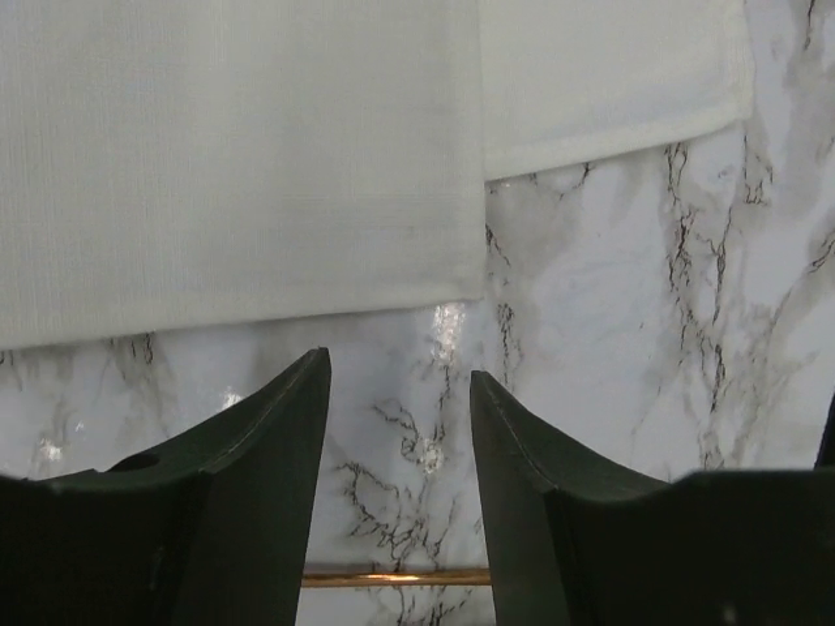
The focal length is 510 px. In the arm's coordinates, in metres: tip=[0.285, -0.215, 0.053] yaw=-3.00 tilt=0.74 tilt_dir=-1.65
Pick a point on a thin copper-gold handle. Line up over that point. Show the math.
Thin copper-gold handle: at (476, 577)
Spot straight below the gripper: (383, 355)
Offset right in the picture ≈ 0.038 m
Offset up in the picture ≈ -0.097 m
Picture right, in the arm's axes = (cos(yaw), sin(yaw)) = (cos(-3.00), sin(-3.00)) = (-0.990, -0.141)
Picture up, in the arm's axes = (-sin(yaw), cos(yaw)) = (0.141, -0.990)
Move = offset right × picture right + offset up × picture up = 0.038 × (-0.990, -0.141) + (-0.097) × (0.141, -0.990) = (-0.051, 0.091) m
Target = tip + move = (0.285, -0.215) + (-0.051, 0.091) = (0.234, -0.124) m
Length of the move = √((-0.051)² + 0.091²) = 0.104 m
Lined up before the move (within 0.02 m)? 0.104 ≥ 0.02, so no
